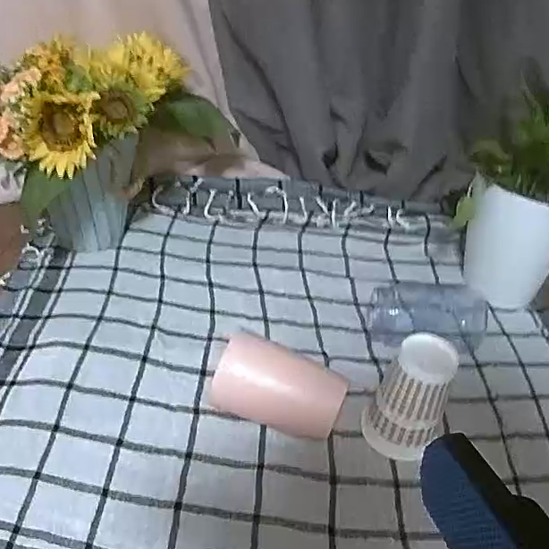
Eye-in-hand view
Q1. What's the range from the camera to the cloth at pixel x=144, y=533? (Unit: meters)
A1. around 0.370 meters

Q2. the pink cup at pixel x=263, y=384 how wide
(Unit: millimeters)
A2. around 64 millimeters

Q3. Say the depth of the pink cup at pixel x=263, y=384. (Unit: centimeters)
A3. around 43.4 centimeters

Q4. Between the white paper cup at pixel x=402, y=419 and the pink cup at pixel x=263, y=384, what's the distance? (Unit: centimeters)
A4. around 11.9 centimeters

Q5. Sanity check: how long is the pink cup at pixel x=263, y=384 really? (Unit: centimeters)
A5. around 10.4 centimeters

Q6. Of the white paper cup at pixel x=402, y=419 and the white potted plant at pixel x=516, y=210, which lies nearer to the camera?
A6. the white paper cup

